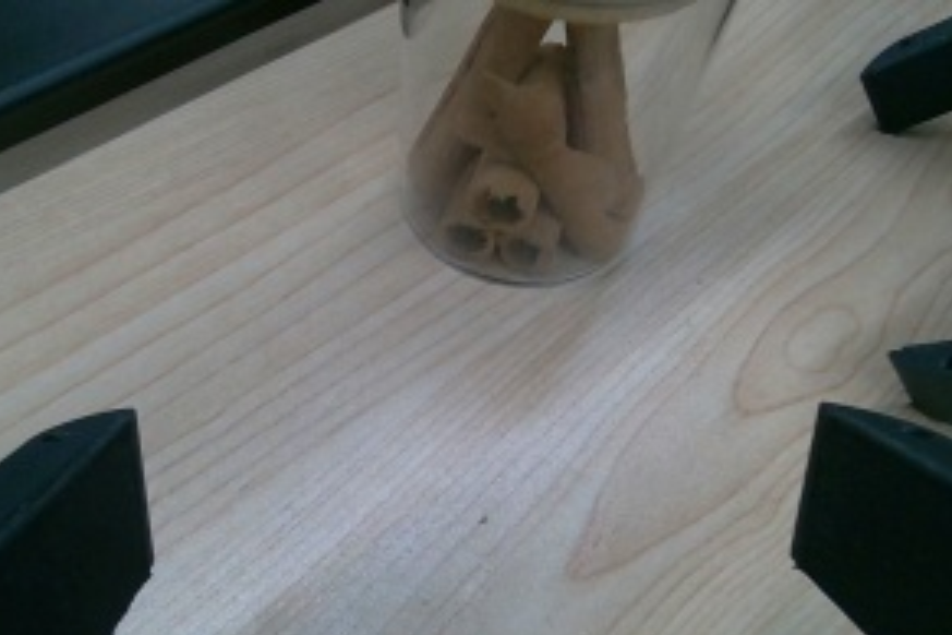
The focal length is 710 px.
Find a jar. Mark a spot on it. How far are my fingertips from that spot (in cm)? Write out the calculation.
Where the fingertips would meet: pixel (456, 441), depth ≈ 11.4 cm
Jar: pixel (547, 86), depth ≈ 11.9 cm
Ahead = object depth − fingertip depth = 11.9 − 11.4 = 0.5 cm
Right of the fingertips ≈ 1.6 cm
Down from the fingertips ≈ -5.9 cm
Straight-line distance = √(ahead² + right² + down²) = √(0.5² + 1.6² + (-5.9)²) = 6.1 cm
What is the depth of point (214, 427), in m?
0.145
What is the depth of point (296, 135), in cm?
18.5
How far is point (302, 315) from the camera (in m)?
0.159
